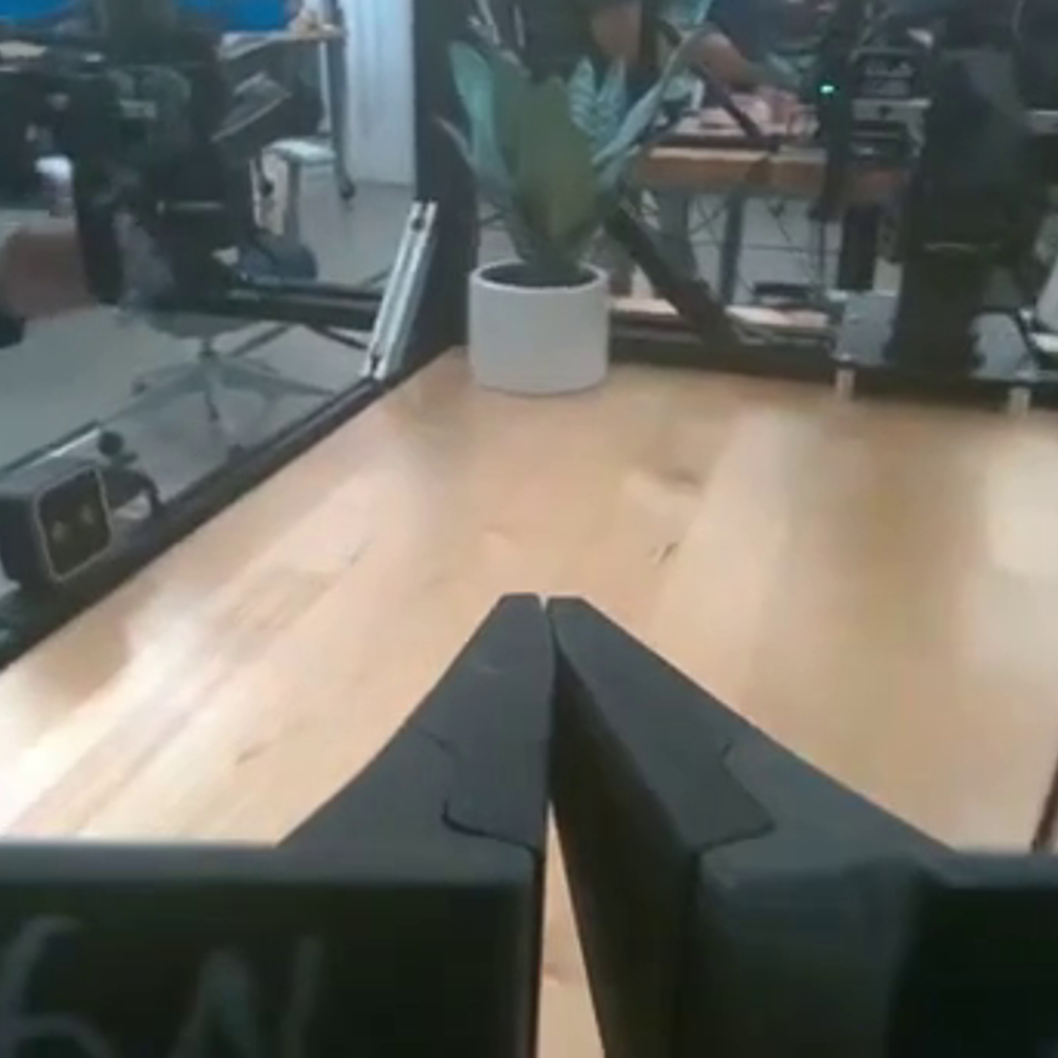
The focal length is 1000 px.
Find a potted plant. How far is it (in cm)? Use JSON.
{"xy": [556, 134], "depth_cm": 61.7}
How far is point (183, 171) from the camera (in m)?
0.845
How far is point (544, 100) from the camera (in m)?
0.605
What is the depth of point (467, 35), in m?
0.706
